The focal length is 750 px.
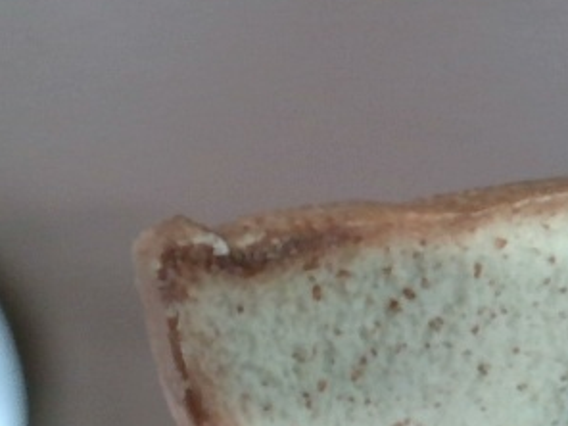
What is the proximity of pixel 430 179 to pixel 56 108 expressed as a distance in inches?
6.39

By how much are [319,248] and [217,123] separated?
0.549ft

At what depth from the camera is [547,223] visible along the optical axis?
176 mm

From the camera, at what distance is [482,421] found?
179mm

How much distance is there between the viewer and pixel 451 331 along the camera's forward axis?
17.2 centimetres

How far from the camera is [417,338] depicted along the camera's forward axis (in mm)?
170

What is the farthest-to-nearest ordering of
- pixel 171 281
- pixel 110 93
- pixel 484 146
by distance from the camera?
pixel 484 146, pixel 110 93, pixel 171 281

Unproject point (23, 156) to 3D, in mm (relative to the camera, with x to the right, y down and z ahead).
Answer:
(-106, -22, 311)

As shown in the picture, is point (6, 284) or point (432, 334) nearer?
point (432, 334)

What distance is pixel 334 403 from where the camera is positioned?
16.9cm

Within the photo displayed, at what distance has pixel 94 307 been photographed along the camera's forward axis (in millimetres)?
323

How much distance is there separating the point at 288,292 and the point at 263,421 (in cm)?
3.0

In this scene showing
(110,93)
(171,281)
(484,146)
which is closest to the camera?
(171,281)

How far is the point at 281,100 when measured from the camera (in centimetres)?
32.4

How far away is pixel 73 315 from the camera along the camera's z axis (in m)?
0.322

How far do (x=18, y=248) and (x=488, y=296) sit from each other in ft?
0.702

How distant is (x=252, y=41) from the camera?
31.9 centimetres

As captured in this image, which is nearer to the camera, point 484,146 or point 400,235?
point 400,235

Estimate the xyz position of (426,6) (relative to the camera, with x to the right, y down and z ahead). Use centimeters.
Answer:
(6.1, -8.7, 32.7)

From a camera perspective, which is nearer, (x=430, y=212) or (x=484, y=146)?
(x=430, y=212)

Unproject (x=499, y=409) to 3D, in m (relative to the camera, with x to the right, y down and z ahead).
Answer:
(0.054, 0.049, 0.180)

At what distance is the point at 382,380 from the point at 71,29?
0.206 meters

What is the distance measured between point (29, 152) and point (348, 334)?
0.634 feet
